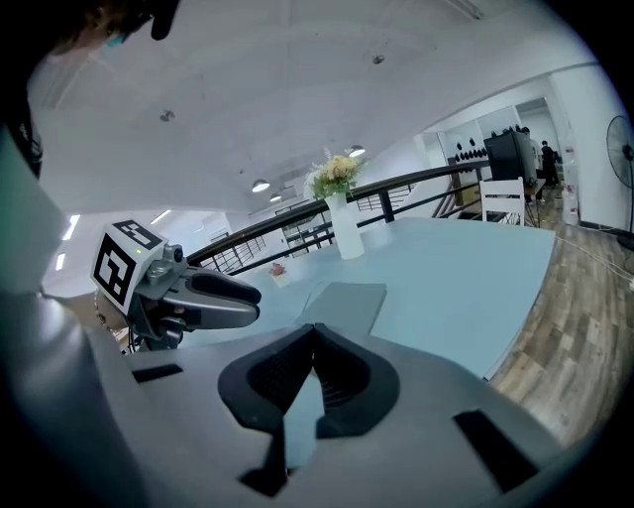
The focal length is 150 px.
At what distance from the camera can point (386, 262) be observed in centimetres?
42.4

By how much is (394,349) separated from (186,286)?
201 millimetres

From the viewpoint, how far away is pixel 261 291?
1.767 ft

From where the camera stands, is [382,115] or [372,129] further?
[372,129]

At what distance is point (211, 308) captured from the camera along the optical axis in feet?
0.415

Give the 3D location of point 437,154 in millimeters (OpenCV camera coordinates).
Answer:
(3763, -3006, 3486)

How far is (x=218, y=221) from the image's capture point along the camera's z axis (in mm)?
4723

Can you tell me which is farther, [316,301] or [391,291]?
[316,301]

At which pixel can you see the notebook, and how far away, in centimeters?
[347, 304], 29.6 centimeters

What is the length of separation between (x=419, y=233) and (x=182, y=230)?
6.189 m

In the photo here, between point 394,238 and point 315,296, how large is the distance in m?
0.416

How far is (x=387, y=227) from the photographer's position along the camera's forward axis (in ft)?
2.540

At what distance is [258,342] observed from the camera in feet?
0.232

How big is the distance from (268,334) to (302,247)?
0.894 meters

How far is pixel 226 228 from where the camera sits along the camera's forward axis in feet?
15.910

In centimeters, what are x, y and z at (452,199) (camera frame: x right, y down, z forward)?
(310.2, -115.1, 267.5)

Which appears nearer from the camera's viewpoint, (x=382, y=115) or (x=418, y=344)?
(x=418, y=344)

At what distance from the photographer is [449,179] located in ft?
8.389
